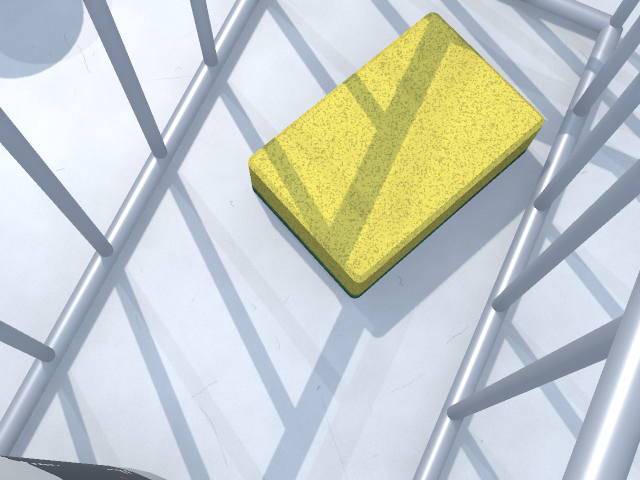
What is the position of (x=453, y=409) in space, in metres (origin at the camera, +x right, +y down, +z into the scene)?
(0.049, 0.063, 0.318)

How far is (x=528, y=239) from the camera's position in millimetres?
352

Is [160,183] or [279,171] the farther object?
[160,183]

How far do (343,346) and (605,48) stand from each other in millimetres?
174

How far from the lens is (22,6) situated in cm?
38.8

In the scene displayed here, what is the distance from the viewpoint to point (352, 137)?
0.339m

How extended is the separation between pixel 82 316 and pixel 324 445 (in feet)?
0.358

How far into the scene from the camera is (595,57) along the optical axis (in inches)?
14.79

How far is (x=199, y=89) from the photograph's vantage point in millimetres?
368

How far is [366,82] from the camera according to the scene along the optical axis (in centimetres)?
34.6

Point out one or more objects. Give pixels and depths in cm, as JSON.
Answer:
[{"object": "sponge", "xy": [393, 153], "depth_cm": 33.8}]

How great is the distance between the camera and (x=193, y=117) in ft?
1.206

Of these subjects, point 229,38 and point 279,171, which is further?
point 229,38

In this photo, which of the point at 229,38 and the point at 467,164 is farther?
the point at 229,38

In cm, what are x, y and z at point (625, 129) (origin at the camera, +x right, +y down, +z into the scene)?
(13.4, -4.9, 37.7)

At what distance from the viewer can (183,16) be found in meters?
0.389

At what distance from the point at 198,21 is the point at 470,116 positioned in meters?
0.114

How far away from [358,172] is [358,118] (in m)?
0.023
